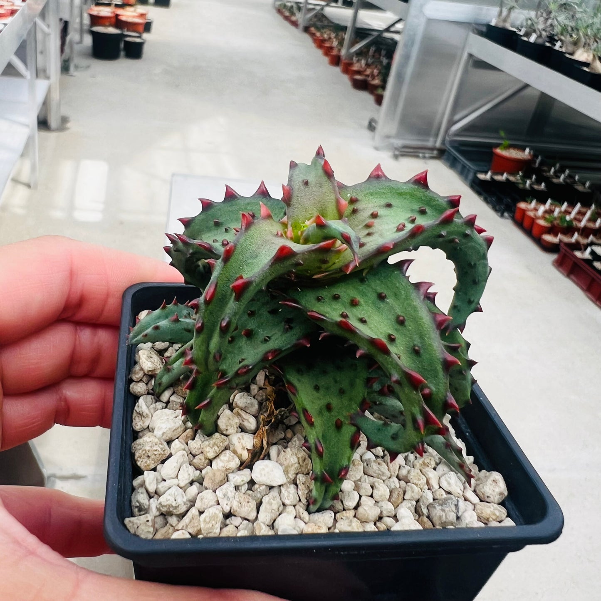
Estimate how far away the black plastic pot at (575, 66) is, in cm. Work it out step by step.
Endpoints: (561, 61), (587, 71)
Physical size ≈ 11.9 cm
Size in the image = √((587 − 561)² + (71 − 61)²) = 28 px
Focal length ≈ 570 px
Depth = focal length × physical size / size in the image = 570 × 11.9 / 28 = 242.2 cm
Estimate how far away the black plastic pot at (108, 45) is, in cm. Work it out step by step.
Endpoints: (106, 26), (106, 60)
Physical size ≈ 24.0 cm
Size in the image = 60 − 26 = 34 px
Depth = focal length × physical size / size in the image = 570 × 24.0 / 34 = 402.4 cm
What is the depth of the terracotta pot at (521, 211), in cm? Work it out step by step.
Endpoints: (525, 201), (516, 222)
Physical size ≈ 10.6 cm
Size in the image = √((525 − 516)² + (222 − 201)²) = 23 px
Depth = focal length × physical size / size in the image = 570 × 10.6 / 23 = 262.7 cm
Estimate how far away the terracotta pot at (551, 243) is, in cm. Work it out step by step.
Endpoints: (540, 241), (559, 241)
Physical size ≈ 8.7 cm
Size in the image = 559 − 540 = 19 px
Depth = focal length × physical size / size in the image = 570 × 8.7 / 19 = 261.0 cm
